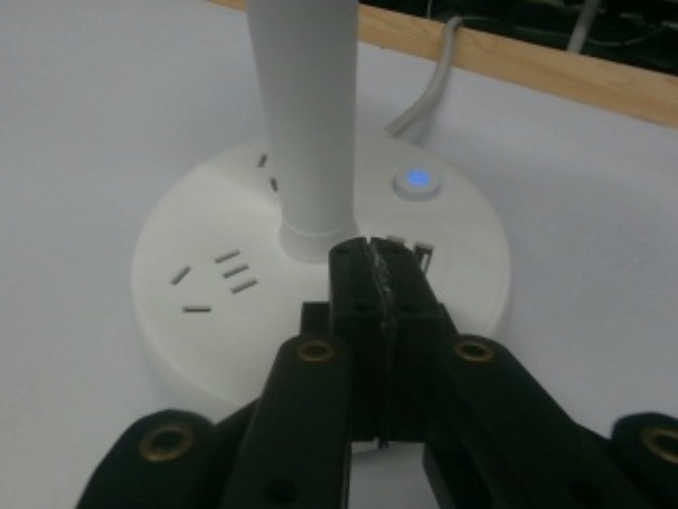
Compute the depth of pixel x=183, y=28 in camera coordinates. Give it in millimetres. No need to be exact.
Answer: The distance between the lens and pixel x=183, y=28 is 311 mm.
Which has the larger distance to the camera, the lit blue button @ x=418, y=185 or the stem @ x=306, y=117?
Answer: Between the lit blue button @ x=418, y=185 and the stem @ x=306, y=117, the greater distance from the camera belongs to the lit blue button.
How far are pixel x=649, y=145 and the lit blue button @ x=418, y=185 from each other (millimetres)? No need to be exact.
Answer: Measured point to point, pixel x=649, y=145 and the lit blue button @ x=418, y=185 are 144 mm apart.
